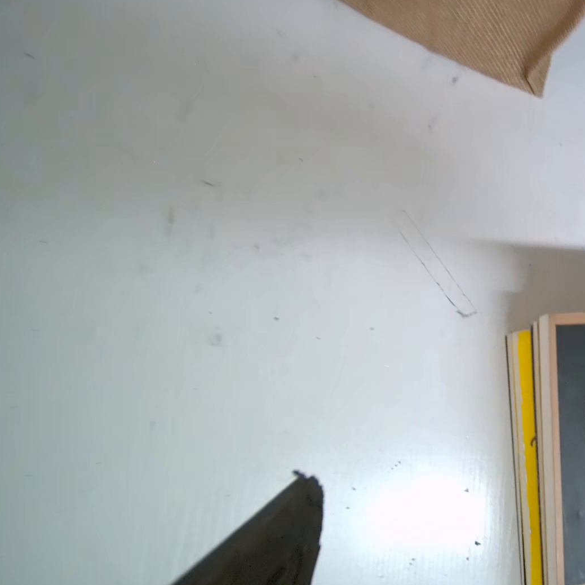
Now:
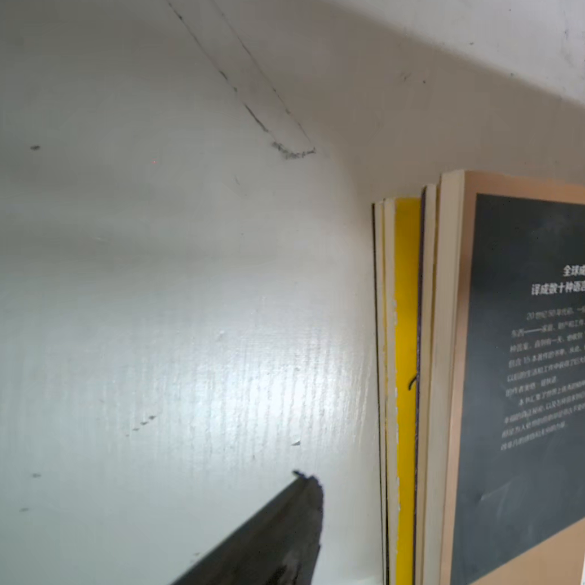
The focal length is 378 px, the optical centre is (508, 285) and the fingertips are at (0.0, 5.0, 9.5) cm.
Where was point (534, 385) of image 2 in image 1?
out of view
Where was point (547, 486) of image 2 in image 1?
out of view
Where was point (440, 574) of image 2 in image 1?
[557, 567]
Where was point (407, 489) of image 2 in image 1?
[532, 521]
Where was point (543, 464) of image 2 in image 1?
out of view
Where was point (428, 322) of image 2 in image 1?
[539, 398]
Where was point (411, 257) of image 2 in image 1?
[528, 363]
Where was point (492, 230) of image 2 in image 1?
[566, 343]
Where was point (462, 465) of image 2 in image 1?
[563, 485]
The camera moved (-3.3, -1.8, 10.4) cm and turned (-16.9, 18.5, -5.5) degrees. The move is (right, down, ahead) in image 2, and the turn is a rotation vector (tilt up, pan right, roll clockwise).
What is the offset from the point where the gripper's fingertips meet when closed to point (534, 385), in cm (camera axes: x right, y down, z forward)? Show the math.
Same point in image 1: out of view, so can't triangulate
Depth by eye: about 15.1 cm
Right of the camera: about 1.0 cm
Down from the camera: about 3.7 cm
Offset = (right, down, depth) - fingertips = (1.0, 3.7, 15.1) - (0.0, 5.0, 9.5) = (1.0, -1.3, 5.6) cm
Between the fingers? no
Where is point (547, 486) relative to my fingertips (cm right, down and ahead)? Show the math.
Same point in image 1: out of view, so can't triangulate
Depth by eye: about 16.7 cm
Right of the camera: about 1.7 cm
Down from the camera: about 8.3 cm
Offset = (right, down, depth) - fingertips = (1.7, 8.3, 16.7) - (0.0, 5.0, 9.5) = (1.7, 3.3, 7.2) cm
Between the fingers? no
